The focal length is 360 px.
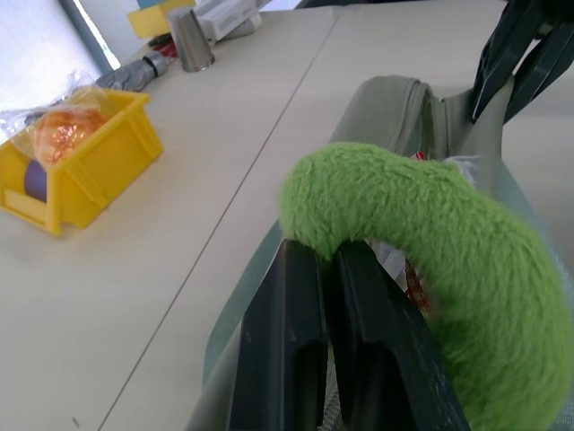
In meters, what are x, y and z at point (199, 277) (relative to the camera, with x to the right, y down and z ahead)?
(-0.076, 0.053, 0.308)

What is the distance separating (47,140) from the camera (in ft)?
1.202

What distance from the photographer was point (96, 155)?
1.221 ft

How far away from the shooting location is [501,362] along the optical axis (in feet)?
0.216

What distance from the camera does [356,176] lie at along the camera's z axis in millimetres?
78

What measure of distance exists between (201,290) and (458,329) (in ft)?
0.836

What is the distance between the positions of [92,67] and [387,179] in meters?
1.020

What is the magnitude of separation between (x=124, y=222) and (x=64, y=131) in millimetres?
115

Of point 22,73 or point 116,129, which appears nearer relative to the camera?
point 116,129

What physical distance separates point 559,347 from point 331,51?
564mm

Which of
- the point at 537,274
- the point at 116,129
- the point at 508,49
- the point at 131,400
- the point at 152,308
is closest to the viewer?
the point at 537,274

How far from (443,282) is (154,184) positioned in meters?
0.390

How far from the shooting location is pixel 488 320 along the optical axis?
67mm

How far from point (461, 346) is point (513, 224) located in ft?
0.086

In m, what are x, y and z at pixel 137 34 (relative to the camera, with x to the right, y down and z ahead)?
(-0.304, -0.370, 0.711)

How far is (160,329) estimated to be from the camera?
282mm

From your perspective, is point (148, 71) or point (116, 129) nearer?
point (116, 129)

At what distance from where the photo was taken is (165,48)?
2.162 ft

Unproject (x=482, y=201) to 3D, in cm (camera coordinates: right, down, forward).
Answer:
(4.1, -0.3, 7.3)

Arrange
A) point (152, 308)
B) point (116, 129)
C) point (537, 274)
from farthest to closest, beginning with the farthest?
point (116, 129) > point (152, 308) > point (537, 274)

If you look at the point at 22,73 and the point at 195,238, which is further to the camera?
the point at 22,73

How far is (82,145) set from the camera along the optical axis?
1.173ft

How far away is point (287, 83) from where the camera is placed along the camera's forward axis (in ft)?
1.668
